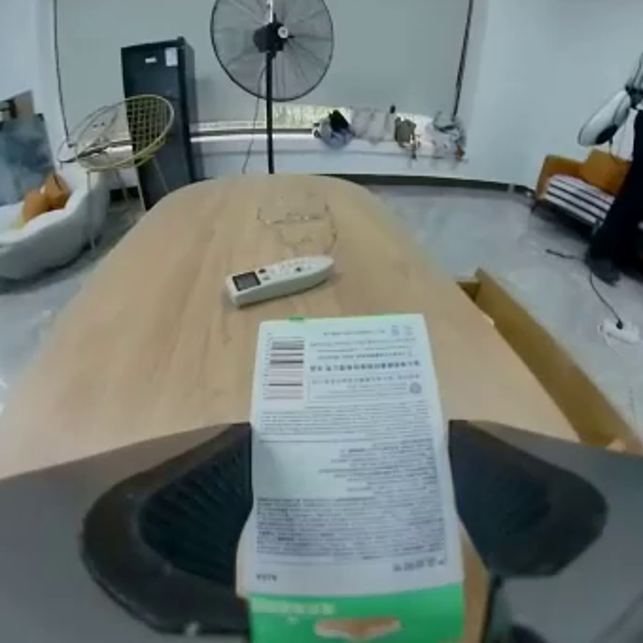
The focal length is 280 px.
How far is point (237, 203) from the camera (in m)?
0.57
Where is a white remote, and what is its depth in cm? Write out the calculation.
Position in the image: (278, 280)
Endpoints: (227, 294), (333, 265)
Apparent size = √((333 − 227)² + (294 − 265)²) = 110 px
True size ≈ 12.5 cm
Depth = focal length × true size / apparent size = 280 × 12.5 / 110 = 31.8 cm
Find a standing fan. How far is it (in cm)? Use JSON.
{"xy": [269, 33], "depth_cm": 125.5}
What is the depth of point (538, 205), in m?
2.15
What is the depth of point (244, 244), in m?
0.41
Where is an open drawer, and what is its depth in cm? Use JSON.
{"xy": [549, 358], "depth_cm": 33.5}
